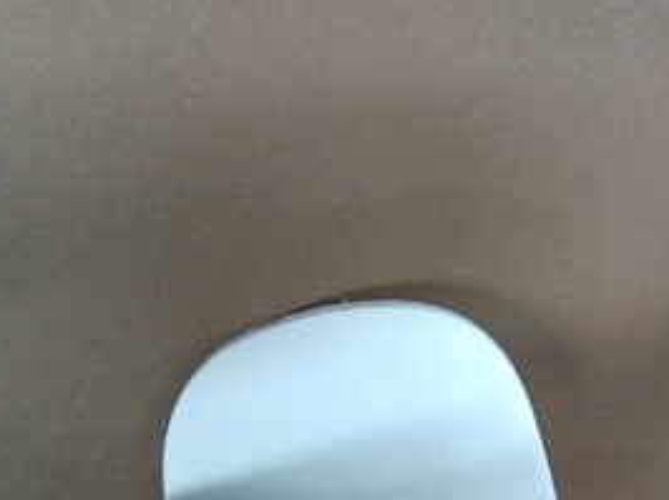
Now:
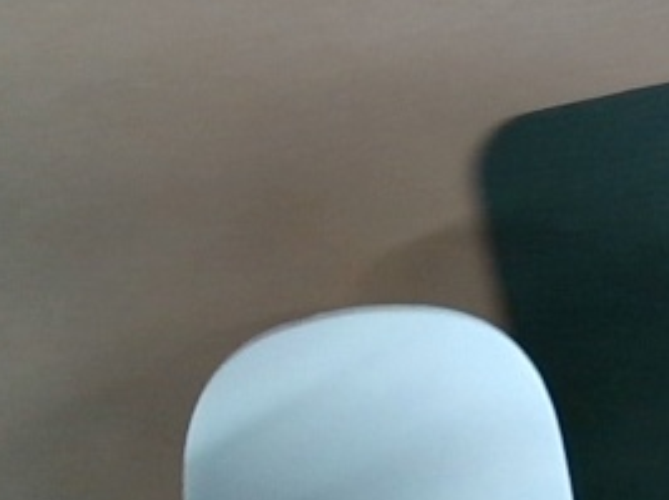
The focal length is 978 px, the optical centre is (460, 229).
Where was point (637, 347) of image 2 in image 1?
out of view
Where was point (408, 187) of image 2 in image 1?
out of view
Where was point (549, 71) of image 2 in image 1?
out of view
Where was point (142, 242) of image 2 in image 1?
out of view
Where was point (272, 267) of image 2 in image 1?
out of view
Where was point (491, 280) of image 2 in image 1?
out of view
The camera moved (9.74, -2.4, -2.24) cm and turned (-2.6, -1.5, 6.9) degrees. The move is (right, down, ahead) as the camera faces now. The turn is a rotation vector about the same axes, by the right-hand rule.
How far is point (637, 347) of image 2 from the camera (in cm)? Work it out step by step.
In image 1: out of view, so can't triangulate
Depth ≈ 18.7 cm
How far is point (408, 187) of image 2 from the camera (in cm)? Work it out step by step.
In image 1: out of view, so can't triangulate
Depth ≈ 17.7 cm
